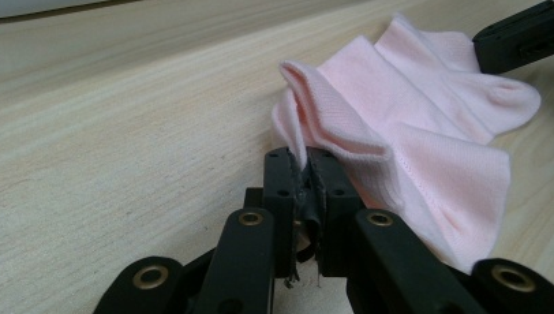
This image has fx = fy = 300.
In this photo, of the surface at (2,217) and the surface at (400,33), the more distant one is the surface at (400,33).
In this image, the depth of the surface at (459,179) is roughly 103 millimetres.
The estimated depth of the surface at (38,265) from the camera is 82 millimetres.
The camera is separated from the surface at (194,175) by 109 millimetres.
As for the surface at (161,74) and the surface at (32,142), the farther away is the surface at (161,74).
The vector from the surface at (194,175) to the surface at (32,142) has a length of 57 millimetres.
